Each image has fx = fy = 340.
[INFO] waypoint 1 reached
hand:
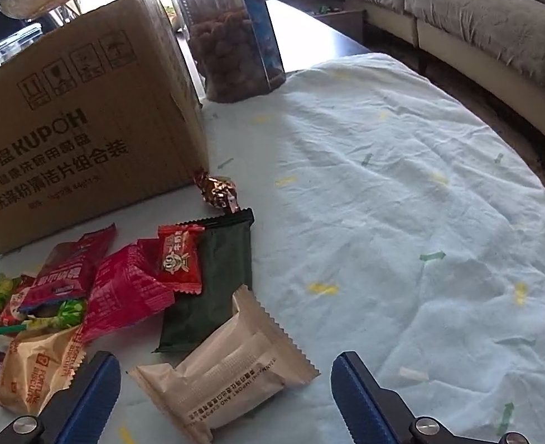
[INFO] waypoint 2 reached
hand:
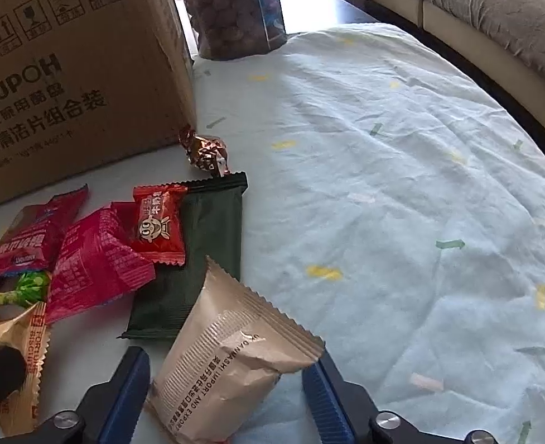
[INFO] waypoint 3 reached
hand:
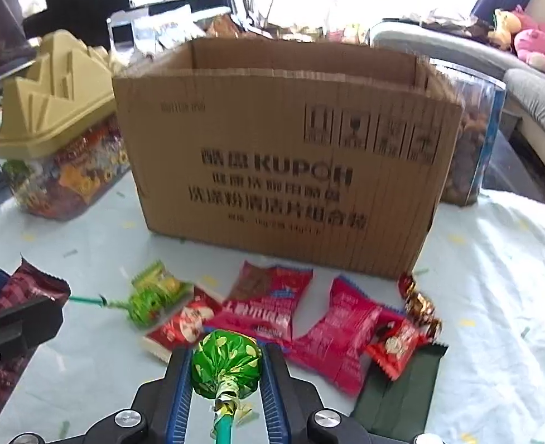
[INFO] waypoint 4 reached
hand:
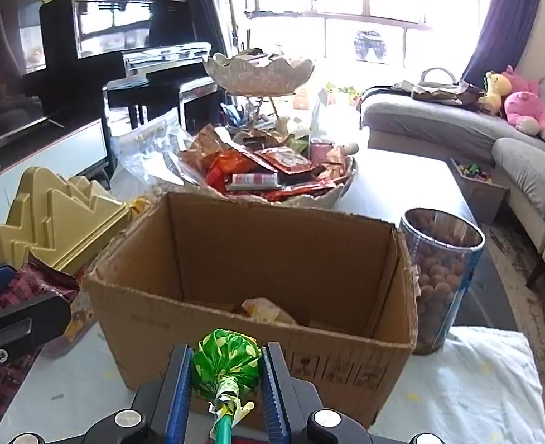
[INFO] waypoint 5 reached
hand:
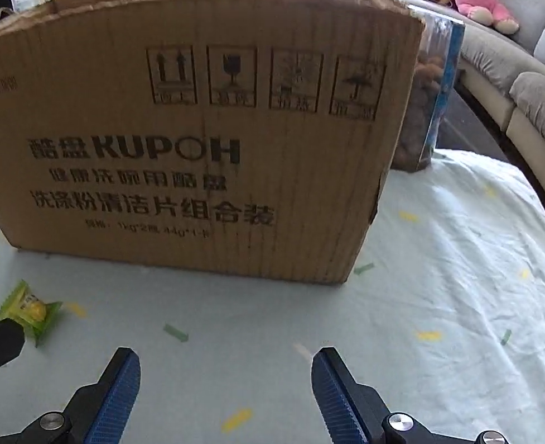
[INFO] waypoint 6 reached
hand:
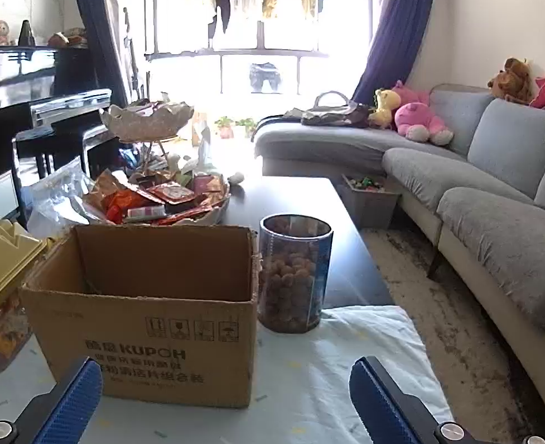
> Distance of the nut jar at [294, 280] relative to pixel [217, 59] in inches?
162.3
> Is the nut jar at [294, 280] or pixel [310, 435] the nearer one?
pixel [310, 435]
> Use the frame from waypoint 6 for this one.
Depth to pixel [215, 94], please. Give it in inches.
161.1
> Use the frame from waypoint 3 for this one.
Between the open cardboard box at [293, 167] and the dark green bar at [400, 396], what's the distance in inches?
6.2
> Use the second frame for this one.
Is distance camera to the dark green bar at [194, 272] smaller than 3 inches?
no
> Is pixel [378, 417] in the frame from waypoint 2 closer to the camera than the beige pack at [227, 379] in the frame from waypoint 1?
yes
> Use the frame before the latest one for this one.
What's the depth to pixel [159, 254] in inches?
7.3
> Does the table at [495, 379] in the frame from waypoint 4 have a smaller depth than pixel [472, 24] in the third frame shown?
yes
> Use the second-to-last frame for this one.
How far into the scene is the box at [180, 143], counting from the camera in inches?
5.2
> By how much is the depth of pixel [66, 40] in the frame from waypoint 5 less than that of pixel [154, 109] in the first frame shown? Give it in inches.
4.4
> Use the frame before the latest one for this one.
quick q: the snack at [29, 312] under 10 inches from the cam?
yes
